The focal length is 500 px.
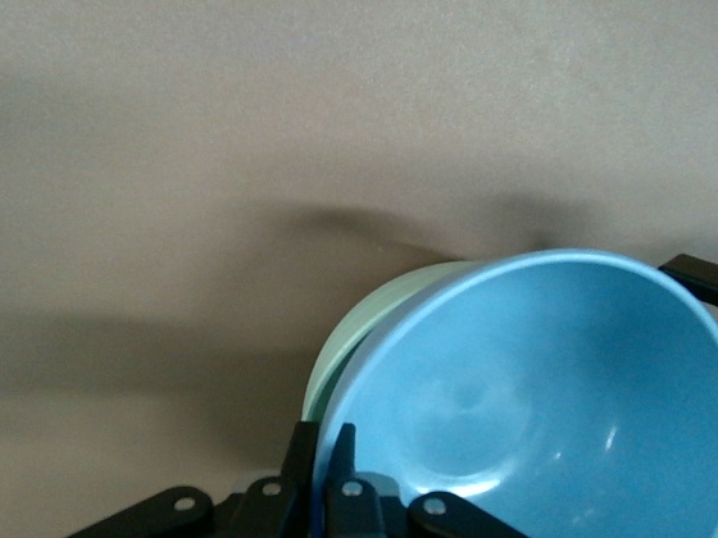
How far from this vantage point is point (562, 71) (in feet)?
0.666

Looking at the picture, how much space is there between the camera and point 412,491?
186 mm

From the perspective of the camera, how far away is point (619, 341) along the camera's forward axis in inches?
6.53

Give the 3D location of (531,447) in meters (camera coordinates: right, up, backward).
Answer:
(0.067, -0.070, -0.192)

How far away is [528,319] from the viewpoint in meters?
0.175

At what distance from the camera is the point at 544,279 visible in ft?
0.531

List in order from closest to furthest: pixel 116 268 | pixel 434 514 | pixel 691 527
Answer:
pixel 434 514 → pixel 691 527 → pixel 116 268

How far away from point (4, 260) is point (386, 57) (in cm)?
16.0

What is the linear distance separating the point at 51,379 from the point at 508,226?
204mm

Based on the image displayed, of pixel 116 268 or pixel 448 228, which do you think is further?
pixel 448 228

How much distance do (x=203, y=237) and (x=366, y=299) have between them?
0.068m

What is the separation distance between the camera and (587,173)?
22.1 centimetres

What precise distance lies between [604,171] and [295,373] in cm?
16.6

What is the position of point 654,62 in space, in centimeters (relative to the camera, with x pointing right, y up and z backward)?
(12.4, 8.7, -21.0)

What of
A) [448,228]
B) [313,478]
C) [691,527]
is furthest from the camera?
[448,228]

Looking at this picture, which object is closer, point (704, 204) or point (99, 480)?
point (99, 480)

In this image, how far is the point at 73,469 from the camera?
21.5 centimetres

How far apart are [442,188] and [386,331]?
0.097 metres

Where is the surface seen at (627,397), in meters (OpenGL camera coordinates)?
(0.095, -0.045, -0.173)

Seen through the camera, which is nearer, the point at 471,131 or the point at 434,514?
the point at 434,514

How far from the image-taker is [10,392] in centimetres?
19.7

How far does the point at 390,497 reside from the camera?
0.403 feet

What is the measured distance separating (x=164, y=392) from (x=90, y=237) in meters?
0.073
